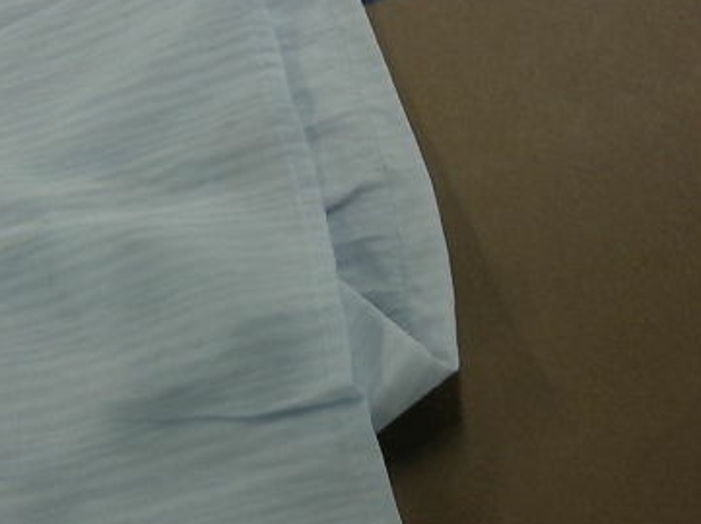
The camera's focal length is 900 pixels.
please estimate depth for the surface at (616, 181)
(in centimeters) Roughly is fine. 26 cm
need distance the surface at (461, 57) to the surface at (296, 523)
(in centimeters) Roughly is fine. 15 cm
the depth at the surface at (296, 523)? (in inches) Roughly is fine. 10 in
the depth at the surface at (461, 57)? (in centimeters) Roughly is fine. 28 cm
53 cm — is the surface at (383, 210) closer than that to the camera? Yes
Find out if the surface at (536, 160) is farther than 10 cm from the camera Yes
